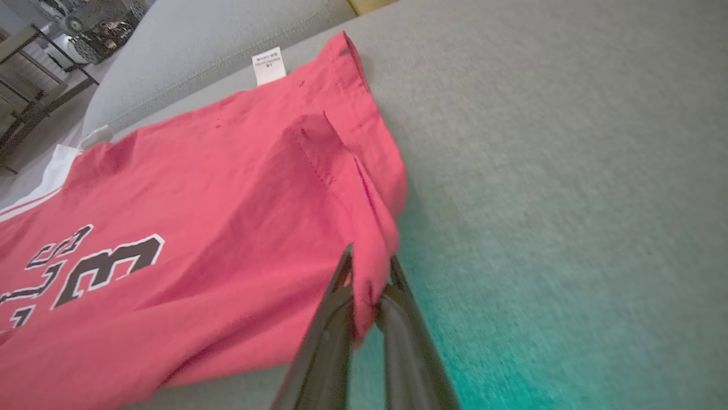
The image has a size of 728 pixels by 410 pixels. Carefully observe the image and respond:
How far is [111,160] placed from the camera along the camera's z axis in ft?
0.799

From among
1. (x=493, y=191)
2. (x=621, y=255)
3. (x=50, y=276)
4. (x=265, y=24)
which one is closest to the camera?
(x=621, y=255)

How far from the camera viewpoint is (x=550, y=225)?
116 mm

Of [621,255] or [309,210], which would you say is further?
[309,210]

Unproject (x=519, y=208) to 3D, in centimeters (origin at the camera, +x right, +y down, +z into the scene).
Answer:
(6.8, -0.8, 12.3)

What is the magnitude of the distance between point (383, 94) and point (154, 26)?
2.311 ft

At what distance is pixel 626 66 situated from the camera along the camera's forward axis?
14.5cm

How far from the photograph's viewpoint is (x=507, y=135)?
5.60 inches

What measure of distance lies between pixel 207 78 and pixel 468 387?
54.7 centimetres

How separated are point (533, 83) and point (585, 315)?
127 millimetres

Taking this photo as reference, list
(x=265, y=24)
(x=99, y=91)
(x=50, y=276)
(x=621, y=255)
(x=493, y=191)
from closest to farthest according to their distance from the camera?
(x=621, y=255) → (x=493, y=191) → (x=50, y=276) → (x=265, y=24) → (x=99, y=91)

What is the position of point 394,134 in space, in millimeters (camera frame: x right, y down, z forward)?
(18, -54, 163)

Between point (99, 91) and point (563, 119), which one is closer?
point (563, 119)

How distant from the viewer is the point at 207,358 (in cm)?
12.1

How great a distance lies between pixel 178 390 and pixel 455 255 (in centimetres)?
14.1

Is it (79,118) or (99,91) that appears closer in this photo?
(99,91)

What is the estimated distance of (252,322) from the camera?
4.75 inches

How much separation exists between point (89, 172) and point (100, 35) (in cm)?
319.8

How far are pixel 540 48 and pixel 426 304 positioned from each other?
0.174m

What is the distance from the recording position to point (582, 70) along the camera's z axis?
150 millimetres

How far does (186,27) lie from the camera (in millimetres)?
495

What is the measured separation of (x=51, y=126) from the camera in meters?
1.745

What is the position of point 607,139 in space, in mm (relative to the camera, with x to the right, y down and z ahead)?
(112, -41, 126)
